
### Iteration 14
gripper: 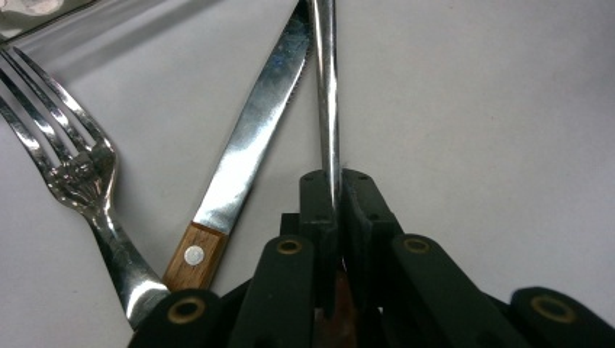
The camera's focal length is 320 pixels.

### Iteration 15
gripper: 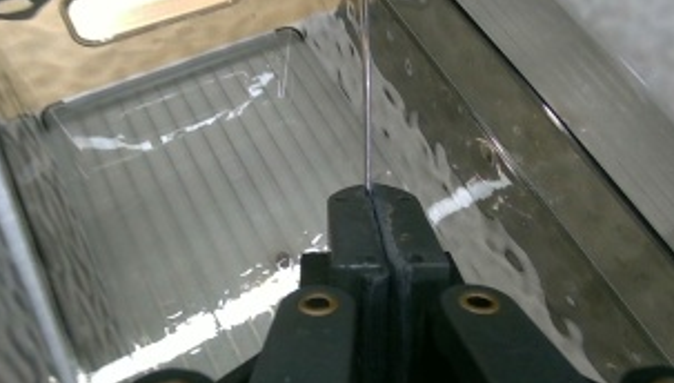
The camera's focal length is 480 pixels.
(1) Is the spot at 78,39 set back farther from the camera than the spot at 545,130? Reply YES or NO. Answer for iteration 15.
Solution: YES
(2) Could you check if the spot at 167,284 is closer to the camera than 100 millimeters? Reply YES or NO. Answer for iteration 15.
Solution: NO
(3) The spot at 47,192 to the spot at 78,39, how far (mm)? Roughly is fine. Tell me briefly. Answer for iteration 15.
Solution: That's roughly 81 millimeters.
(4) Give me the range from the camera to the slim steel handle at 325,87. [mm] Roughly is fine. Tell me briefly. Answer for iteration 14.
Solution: Roughly 128 millimeters from the viewpoint.
